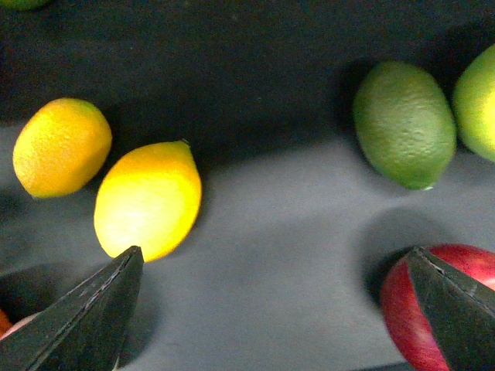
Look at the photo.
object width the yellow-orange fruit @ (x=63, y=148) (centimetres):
7.3
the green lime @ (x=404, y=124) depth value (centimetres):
18.2
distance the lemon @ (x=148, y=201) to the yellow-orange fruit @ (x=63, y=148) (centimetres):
7.4
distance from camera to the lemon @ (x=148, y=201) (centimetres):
18.5
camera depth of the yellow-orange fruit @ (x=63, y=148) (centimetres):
20.3
